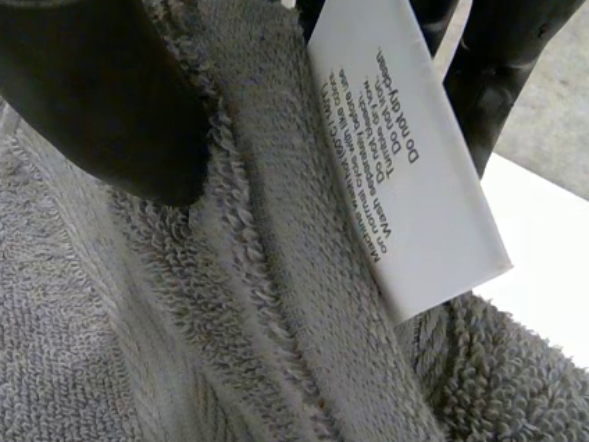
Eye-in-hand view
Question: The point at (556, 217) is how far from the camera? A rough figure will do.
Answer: 19 in

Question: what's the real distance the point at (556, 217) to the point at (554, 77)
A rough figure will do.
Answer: 5 in

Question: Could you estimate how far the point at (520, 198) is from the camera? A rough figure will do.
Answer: 20 in

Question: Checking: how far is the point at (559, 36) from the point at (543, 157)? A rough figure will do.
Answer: 4 in

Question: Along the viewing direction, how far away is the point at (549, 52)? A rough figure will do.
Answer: 20 in

